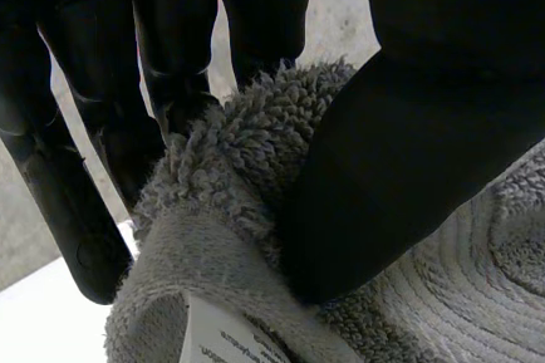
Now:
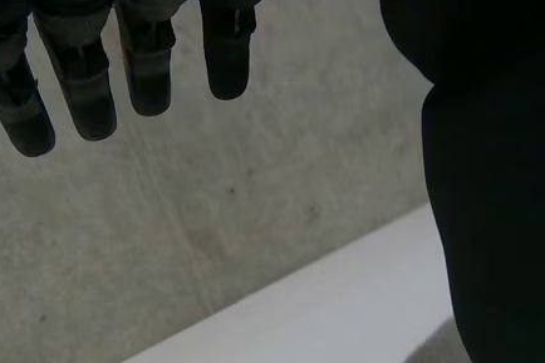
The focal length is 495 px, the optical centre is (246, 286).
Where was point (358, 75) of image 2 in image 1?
out of view
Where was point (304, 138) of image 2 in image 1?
out of view
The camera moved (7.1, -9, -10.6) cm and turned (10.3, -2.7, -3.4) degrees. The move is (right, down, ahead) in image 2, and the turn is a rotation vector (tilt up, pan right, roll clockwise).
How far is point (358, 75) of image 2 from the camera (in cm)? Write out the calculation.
Same point in image 1: out of view, so can't triangulate
Depth ≈ 77.9 cm
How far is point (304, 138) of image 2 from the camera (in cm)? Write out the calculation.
Same point in image 1: out of view, so can't triangulate
Depth ≈ 75.3 cm
